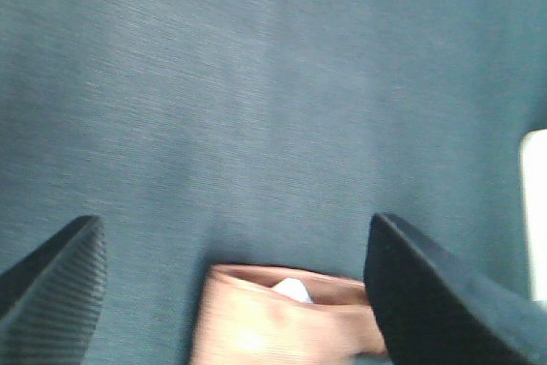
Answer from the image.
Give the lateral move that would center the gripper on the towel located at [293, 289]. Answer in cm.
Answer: That's 4.0 cm right.
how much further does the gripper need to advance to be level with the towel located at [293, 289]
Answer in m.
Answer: Around 0.152 m forward.
